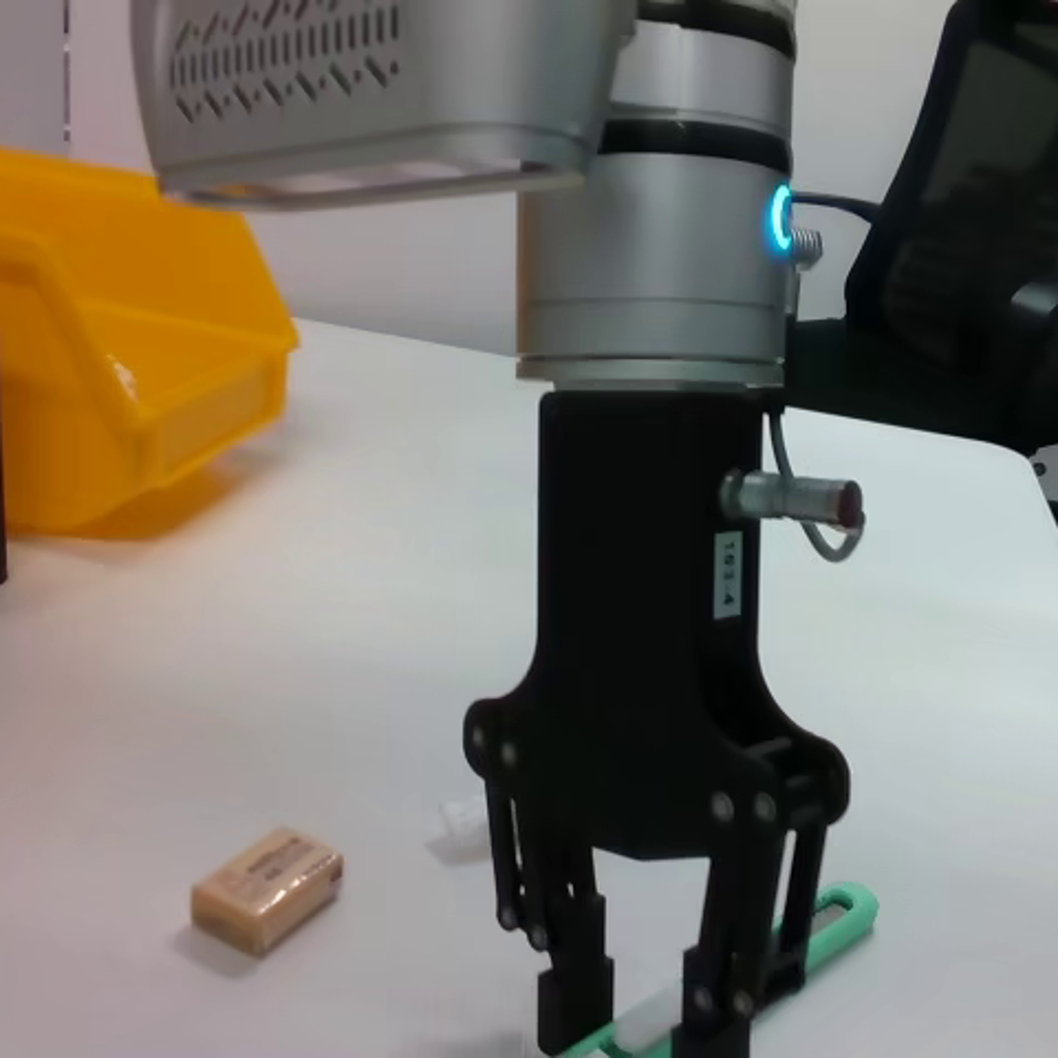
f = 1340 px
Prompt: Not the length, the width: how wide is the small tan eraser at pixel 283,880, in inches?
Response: 0.9

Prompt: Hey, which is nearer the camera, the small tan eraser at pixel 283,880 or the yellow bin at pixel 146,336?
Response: small tan eraser

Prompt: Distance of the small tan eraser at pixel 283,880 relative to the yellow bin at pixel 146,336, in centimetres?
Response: 35.1

